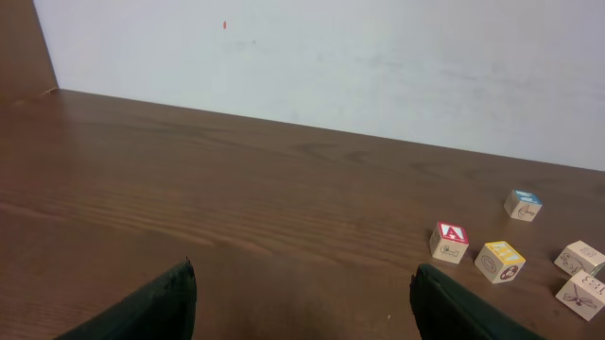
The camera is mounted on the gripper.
**Question:** Should the jaws be shifted right to match up with the scissors-marked cube near (498, 261)? Answer yes or no.
**Answer:** yes

